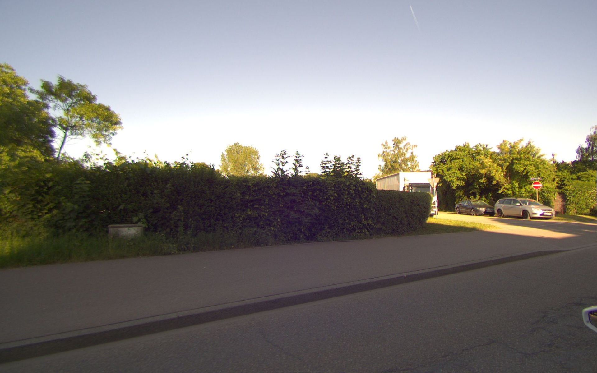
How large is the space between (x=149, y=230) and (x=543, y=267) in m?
9.52

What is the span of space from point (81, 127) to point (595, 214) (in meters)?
30.2

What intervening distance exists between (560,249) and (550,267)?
9.94ft

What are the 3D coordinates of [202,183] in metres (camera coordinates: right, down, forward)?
(-2.77, -0.14, 8.59)

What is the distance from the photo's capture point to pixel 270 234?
363 inches

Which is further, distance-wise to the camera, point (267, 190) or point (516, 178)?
point (516, 178)

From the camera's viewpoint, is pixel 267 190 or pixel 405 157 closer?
pixel 267 190

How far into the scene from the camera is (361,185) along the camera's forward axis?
10.6 meters

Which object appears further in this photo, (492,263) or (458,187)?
(458,187)

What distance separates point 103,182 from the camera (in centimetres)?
794

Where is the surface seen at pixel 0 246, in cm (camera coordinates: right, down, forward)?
(-647, 120, 659)

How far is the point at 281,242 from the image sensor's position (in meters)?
9.29

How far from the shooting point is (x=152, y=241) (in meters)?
7.70

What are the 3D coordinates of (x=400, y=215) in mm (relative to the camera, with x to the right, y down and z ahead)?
(3918, 1021, 12038)

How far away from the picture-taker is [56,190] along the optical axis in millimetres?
7603

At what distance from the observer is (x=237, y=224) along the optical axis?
8.81 m

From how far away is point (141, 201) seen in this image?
8073mm

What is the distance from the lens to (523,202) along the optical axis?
21594 mm

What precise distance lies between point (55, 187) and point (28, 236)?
1.23m

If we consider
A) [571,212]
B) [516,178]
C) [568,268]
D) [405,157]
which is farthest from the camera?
[405,157]

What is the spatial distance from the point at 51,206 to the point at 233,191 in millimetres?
4634

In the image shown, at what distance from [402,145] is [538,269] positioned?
52.2 m

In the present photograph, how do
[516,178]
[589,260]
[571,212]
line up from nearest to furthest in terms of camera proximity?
[589,260]
[571,212]
[516,178]
